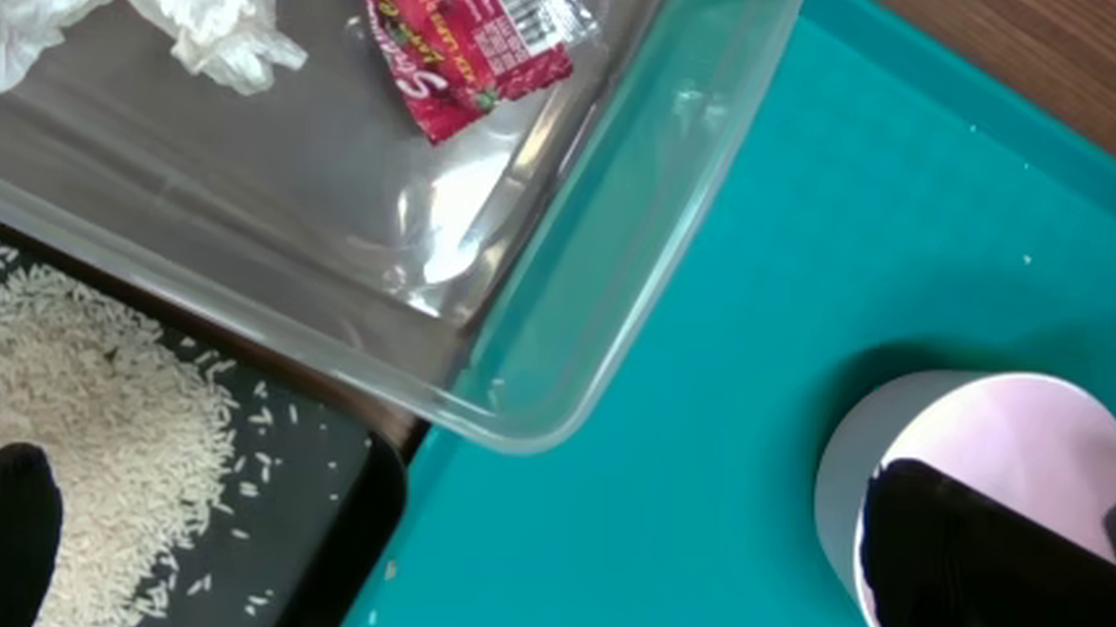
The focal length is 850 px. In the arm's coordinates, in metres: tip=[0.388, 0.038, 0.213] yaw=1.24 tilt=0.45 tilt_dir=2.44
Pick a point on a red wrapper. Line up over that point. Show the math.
Red wrapper: pixel (477, 19)
Spot straight below the gripper: (359, 263)
Error right in the image ≈ 0.037 m
Error up in the image ≈ 0.086 m
Image right, in the arm's axes = (cos(yaw), sin(yaw)) = (cos(1.24), sin(1.24)) = (0.325, 0.946)
Image up, in the arm's axes = (-sin(yaw), cos(yaw)) = (-0.946, 0.325)
Move = error right · image right + error up · image up = 0.037 · (0.325, 0.946) + 0.086 · (-0.946, 0.325) = (-0.069, 0.063) m
Target = tip + move = (0.388, 0.038) + (-0.069, 0.063) = (0.319, 0.101) m
Distance to move = √((-0.069)² + 0.063²) = 0.093 m
Lined up before moving (within 0.02 m)? 0.093 ≥ 0.02, so no
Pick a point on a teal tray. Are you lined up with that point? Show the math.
Teal tray: pixel (935, 235)
Spot straight below the gripper: (359, 263)
Error right in the image ≈ 0.236 m
Error up in the image ≈ 0.009 m
Image right, in the arm's axes = (cos(yaw), sin(yaw)) = (cos(1.24), sin(1.24)) = (0.325, 0.946)
Image up, in the arm's axes = (-sin(yaw), cos(yaw)) = (-0.946, 0.325)
Move = error right · image right + error up · image up = 0.236 · (0.325, 0.946) + 0.009 · (-0.946, 0.325) = (0.068, 0.226) m
Target = tip + move = (0.388, 0.038) + (0.068, 0.226) = (0.456, 0.264) m
Distance to move = √(0.068² + 0.226²) = 0.236 m
Lined up (within 0.02 m)? 0.236 ≥ 0.02, so no
